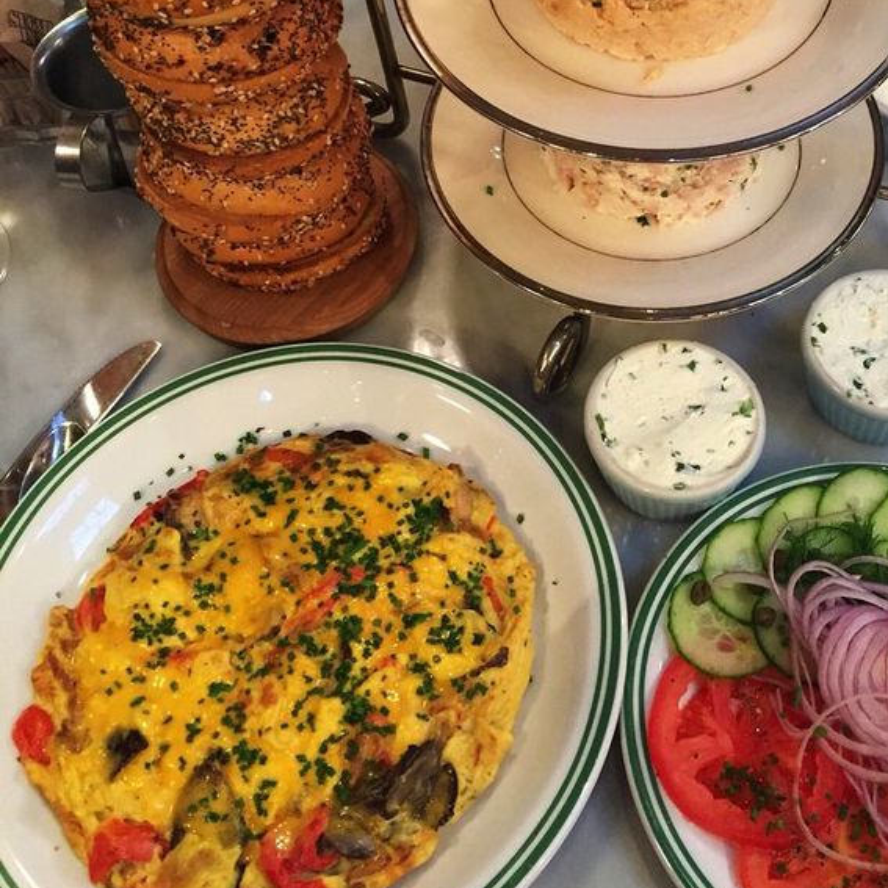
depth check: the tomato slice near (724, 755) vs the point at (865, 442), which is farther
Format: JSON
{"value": "point at (865, 442)"}
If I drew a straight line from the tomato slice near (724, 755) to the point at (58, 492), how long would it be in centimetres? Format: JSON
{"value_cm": 32.4}
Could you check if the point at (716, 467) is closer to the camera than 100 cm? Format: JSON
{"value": true}
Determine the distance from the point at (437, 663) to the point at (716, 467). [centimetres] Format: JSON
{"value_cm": 15.5}
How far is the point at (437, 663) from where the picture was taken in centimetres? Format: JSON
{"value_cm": 80.9}
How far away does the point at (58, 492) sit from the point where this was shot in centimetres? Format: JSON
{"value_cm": 87.5}
